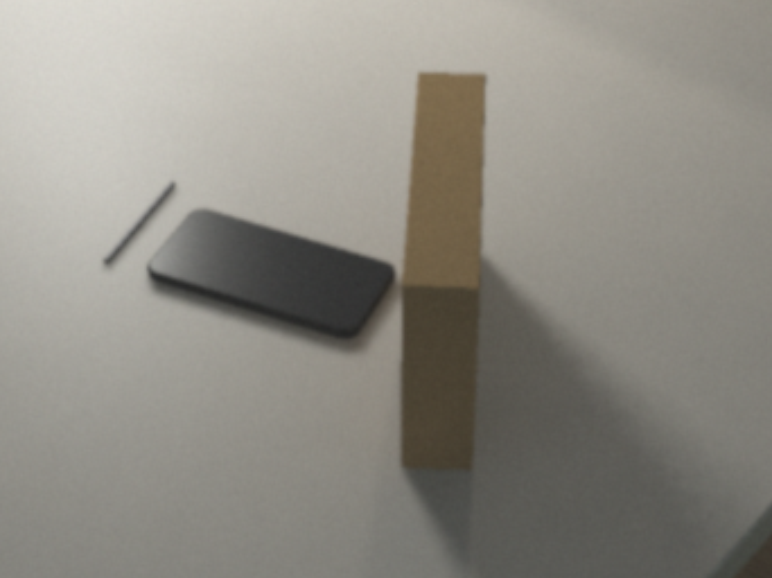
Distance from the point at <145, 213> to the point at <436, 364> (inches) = 11.5 in
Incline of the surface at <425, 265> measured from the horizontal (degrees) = 0°
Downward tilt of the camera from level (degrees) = 42°
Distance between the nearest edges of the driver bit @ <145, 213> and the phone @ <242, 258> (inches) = 1.0 in
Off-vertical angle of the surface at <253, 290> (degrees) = 88°
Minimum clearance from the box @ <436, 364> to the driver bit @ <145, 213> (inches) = 6.6 in
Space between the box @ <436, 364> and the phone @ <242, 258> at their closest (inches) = 0.4 in
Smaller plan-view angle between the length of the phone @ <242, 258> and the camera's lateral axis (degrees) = 24°
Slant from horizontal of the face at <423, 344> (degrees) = 90°
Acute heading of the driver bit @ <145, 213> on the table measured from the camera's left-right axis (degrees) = 66°
